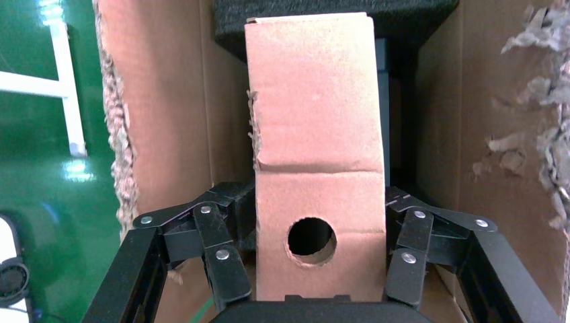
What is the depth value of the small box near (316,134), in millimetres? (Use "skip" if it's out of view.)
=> roughly 126 mm
